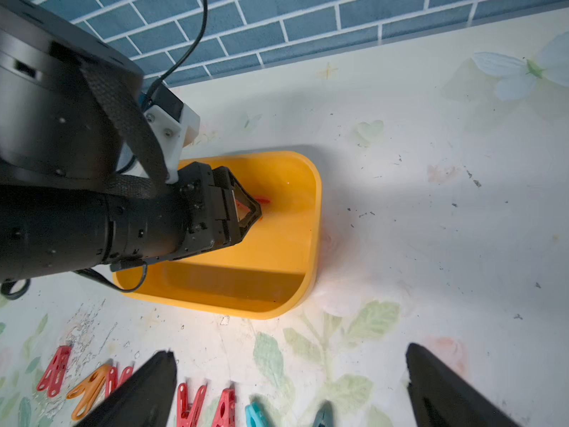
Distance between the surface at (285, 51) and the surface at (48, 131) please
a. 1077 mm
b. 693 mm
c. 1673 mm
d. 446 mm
d.
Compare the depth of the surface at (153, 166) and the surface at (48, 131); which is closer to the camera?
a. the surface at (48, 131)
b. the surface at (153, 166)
a.
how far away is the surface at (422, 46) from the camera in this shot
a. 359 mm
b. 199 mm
a.
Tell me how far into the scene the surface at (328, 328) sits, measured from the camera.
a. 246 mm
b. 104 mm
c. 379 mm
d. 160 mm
a.
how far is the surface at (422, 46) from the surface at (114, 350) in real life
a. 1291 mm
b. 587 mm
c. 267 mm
b.
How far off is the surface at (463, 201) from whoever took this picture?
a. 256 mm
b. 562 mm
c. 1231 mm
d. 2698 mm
a.
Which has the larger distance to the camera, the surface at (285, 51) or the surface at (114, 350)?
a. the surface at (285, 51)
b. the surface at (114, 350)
a.
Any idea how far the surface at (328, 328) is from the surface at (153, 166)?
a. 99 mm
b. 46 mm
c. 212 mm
c.
